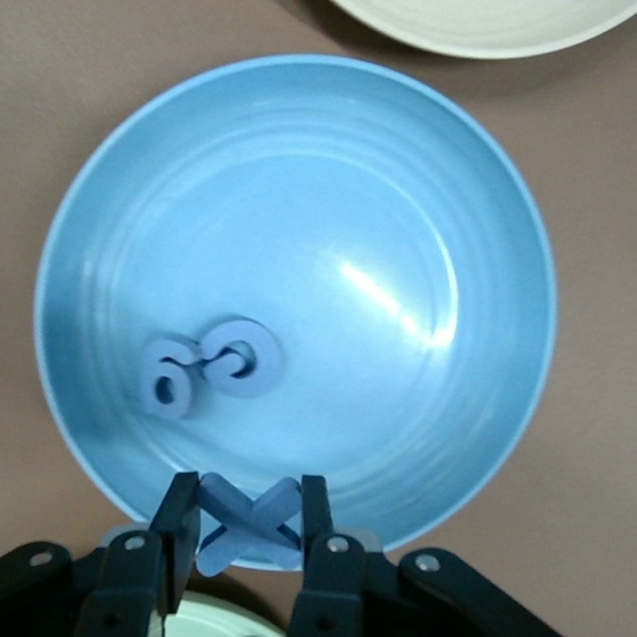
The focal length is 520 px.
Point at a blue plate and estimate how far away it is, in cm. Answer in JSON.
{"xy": [313, 198], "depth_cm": 20.7}
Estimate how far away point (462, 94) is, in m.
0.21
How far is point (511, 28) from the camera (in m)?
0.19
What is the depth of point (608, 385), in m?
0.24
